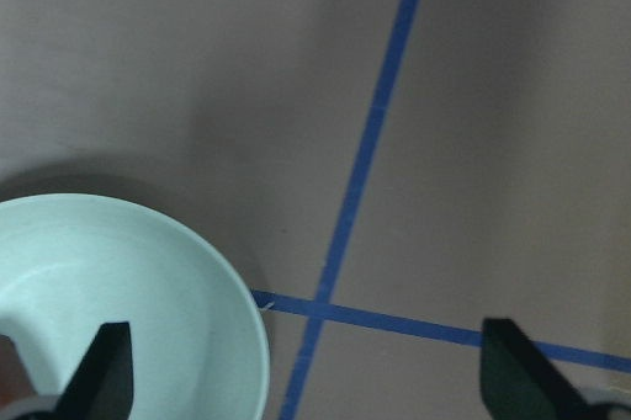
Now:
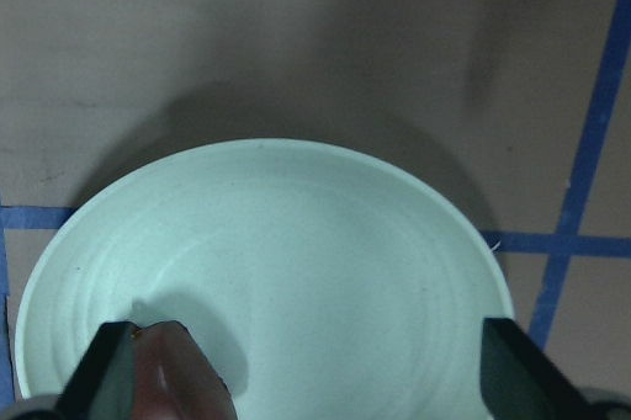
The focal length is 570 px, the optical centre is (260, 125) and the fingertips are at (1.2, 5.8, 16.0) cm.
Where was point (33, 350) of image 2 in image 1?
out of view
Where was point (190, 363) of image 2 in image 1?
[11, 371]
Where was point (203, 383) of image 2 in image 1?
[18, 390]
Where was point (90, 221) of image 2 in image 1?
out of view
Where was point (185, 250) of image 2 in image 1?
[25, 277]
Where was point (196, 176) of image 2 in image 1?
[42, 218]
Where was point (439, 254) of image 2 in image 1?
[223, 305]
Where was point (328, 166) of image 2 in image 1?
[144, 224]
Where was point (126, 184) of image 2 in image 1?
out of view
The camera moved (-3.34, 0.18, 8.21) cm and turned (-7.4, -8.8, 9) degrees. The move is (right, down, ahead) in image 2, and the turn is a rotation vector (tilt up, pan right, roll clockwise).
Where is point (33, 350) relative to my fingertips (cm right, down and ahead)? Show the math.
Same point in image 1: out of view, so can't triangulate
Depth ≈ 23.0 cm
Right of the camera = (x − centre x) × depth ÷ focal length = (33 − 260) × 23.0 ÷ 570 = -9.2 cm
Down from the camera = (y − centre y) × depth ÷ focal length = (350 − 125) × 23.0 ÷ 570 = 9.1 cm
From the fingertips = (right, down, depth) − fingertips = (-9.2, 9.1, 23.0) − (1.2, 5.8, 16.0) = (-10.4, 3.3, 7.0) cm
Would closing now pinch that exact spot? no
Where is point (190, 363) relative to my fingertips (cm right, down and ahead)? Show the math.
Same point in image 1: (11, 371)
Lens distortion: small
Corrected for the turn = (11, 371) rotated by (7.4, 8.8, -9) degrees = (150, 304)
Parallax in y = 304 − 363 = -59 px
Pixels from centre = 304 − 125 = 179 px
Depth = (focal length × move down − pixels from centre × move ahead) ÷ parallax = (570 × 0.18 − 179 × 8.21) ÷ (-59) = (102.6 − 1469.59) ÷ (-59) = -1366.99 ÷ (-59) = 23.2 cm
Right of the camera = (x − centre x) × depth ÷ focal length = (190 − 260) × 23.2 ÷ 570 = -2.8 cm
Down from the camera = (y − centre y) × depth ÷ focal length = (363 − 125) × 23.2 ÷ 570 = 9.7 cm
From the fingertips = (right, down, depth) − fingertips = (-2.8, 9.7, 23.2) − (1.2, 5.8, 16.0) = (-4.0, 3.9, 7.2) cm
Would closing now pinch that exact spot? no
